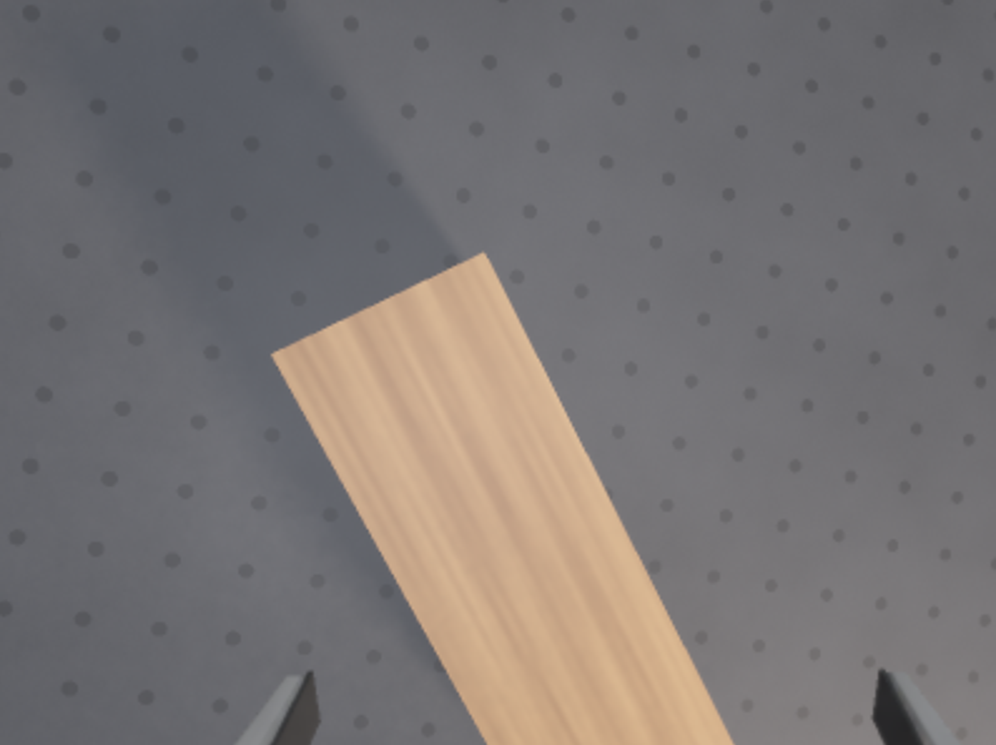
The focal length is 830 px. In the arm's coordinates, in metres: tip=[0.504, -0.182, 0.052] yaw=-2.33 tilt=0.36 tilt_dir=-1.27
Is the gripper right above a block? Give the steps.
Block: at (513, 558)
Where the gripper would land: (529, 555)
Error right in the image ≈ -0.004 m
Error up in the image ≈ 0.000 m
Image right, in the arm's axes = (cos(yaw), sin(yaw)) = (cos(-2.33), sin(-2.33)) = (-0.688, -0.725)
Image up, in the arm's axes = (-sin(yaw), cos(yaw)) = (0.725, -0.688)
Move = error right × image right + error up × image up = -0.004 × (-0.688, -0.725) + 0.000 × (0.725, -0.688) = (0.003, 0.003) m
Target = tip + move = (0.504, -0.182) + (0.003, 0.003) = (0.507, -0.179) m
Length of the move = √(0.003² + 0.003²) = 0.004 m
Lined up (within 0.02 m)? 0.004 < 0.02, so yes
